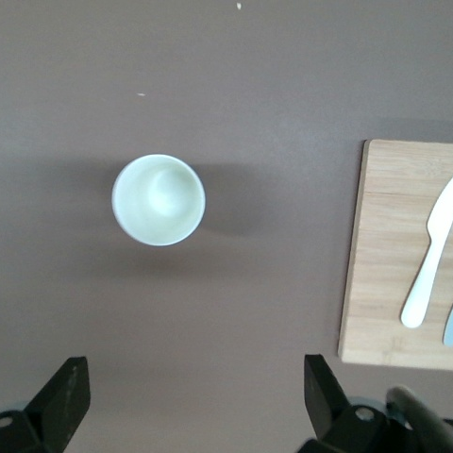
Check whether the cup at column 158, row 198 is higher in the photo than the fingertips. yes
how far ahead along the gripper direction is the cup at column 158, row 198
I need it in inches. 8.9 inches
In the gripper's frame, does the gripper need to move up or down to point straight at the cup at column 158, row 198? up
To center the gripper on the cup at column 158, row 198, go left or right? left
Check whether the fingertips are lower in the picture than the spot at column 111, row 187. yes
